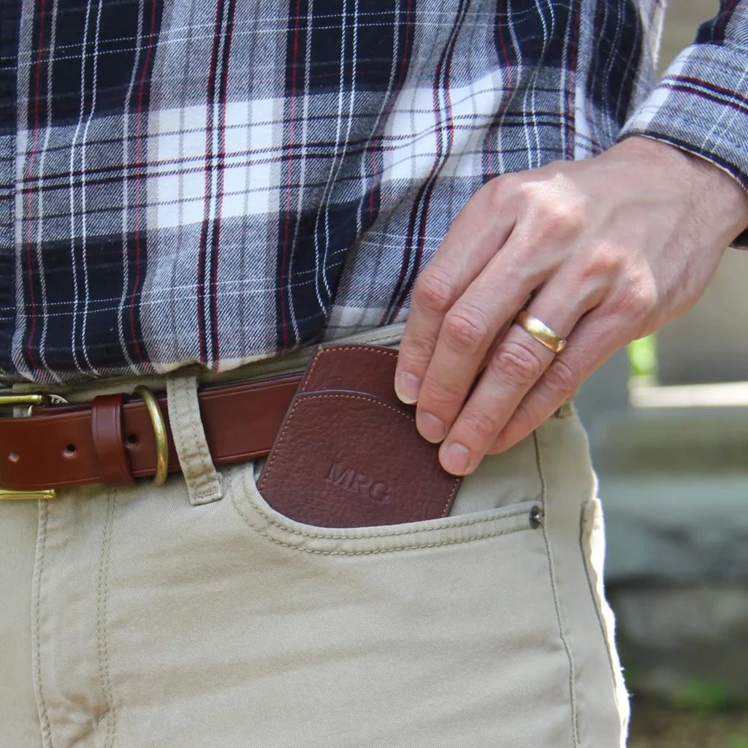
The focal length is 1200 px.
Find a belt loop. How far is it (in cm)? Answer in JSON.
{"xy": [191, 440], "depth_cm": 49.2}
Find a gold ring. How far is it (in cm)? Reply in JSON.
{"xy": [157, 434], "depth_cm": 48.9}
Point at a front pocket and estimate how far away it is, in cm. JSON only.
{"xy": [375, 535], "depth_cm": 48.7}
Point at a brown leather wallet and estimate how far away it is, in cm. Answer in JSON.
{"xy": [353, 448], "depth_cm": 49.4}
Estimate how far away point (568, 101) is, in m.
0.533
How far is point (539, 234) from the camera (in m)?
0.477
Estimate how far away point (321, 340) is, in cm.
50.8
